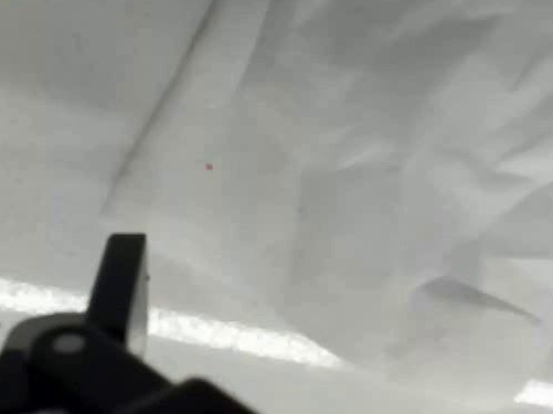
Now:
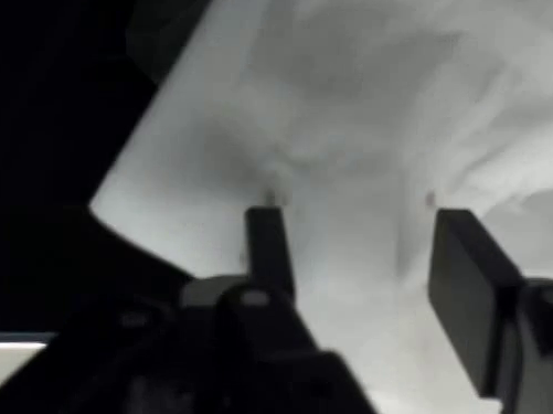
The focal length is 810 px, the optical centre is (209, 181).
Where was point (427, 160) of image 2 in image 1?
moved
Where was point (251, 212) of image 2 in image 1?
moved
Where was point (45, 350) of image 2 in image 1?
on the gripper
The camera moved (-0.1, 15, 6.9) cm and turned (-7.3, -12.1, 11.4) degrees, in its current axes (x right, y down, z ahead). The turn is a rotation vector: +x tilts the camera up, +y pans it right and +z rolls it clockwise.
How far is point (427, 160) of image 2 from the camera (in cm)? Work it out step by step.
Same point in image 1: it moved, so can't triangulate
Depth by eye ≈ 17.7 cm
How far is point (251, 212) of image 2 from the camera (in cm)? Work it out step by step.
Same point in image 1: it moved, so can't triangulate
Depth by eye ≈ 16.2 cm
